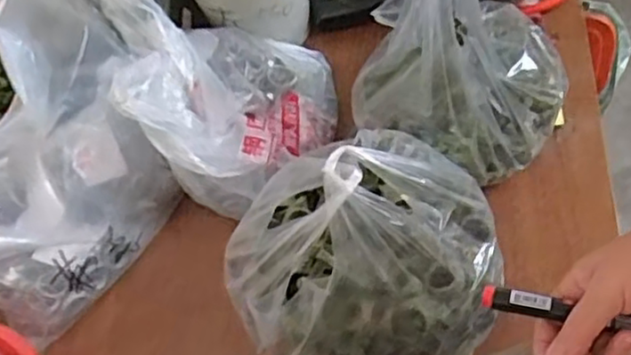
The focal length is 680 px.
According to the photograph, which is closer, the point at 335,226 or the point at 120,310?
the point at 335,226

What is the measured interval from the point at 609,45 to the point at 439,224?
65.7 centimetres

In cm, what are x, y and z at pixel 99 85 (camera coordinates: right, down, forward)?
(-17.2, -7.2, 60.9)

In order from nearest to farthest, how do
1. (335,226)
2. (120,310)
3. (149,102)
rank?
(335,226) < (149,102) < (120,310)

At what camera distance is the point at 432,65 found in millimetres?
524

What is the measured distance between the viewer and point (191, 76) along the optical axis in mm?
620

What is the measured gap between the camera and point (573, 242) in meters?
0.56

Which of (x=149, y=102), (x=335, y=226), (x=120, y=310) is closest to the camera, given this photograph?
(x=335, y=226)

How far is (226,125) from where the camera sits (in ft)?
1.99

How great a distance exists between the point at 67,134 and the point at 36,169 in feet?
0.13

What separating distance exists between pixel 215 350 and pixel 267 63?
25.8 centimetres

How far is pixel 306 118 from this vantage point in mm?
645

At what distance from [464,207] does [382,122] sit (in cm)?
13.9

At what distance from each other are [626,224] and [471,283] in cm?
93.8

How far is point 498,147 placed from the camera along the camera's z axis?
58.0 cm

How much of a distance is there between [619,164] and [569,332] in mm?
1091

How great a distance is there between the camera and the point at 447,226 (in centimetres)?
47.5

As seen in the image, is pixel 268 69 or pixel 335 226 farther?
pixel 268 69

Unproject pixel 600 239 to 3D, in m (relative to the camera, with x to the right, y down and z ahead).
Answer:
(0.248, 0.053, 0.557)

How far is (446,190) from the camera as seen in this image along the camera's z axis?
47.5 centimetres

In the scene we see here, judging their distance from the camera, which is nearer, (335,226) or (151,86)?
(335,226)

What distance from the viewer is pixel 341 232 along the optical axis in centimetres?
43.8

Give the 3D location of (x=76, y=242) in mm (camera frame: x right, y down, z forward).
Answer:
(-195, 57, 610)
